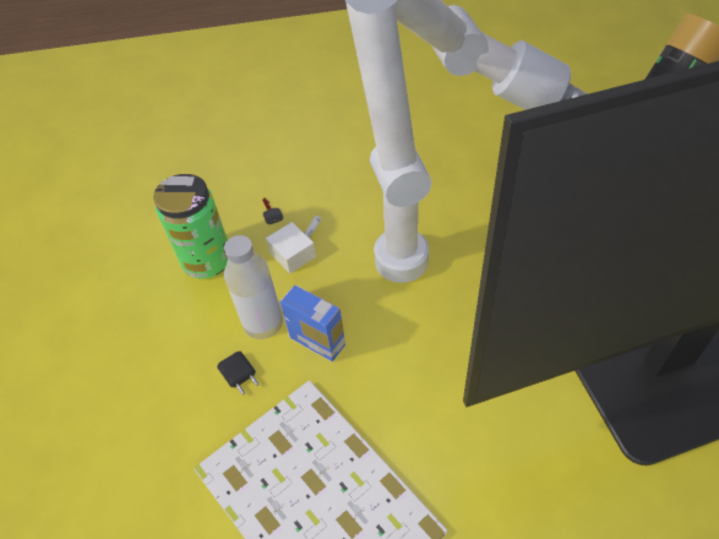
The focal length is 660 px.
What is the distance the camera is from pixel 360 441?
75.1 cm

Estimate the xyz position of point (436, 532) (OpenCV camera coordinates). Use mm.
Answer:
(80, 274, 685)

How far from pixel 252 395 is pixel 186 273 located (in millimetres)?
210

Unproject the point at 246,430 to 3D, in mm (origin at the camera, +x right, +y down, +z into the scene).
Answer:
(-129, 185, 768)

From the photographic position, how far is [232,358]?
823 mm

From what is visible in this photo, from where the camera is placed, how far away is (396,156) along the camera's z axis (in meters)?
0.72

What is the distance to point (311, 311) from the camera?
77.3 cm

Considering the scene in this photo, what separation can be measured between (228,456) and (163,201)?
31.2cm

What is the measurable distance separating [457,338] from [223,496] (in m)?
0.33

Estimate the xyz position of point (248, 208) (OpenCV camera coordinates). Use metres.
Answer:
(-0.164, -0.089, 0.991)

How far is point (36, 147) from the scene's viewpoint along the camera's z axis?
1.10 metres

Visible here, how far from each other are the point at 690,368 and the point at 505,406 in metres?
0.23

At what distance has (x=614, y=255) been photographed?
0.50 metres

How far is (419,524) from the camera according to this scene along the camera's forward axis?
0.69 meters

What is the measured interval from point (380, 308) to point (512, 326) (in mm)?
349

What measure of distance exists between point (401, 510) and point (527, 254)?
368 mm

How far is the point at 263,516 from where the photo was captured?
0.71m

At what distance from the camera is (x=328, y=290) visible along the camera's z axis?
89.3 cm
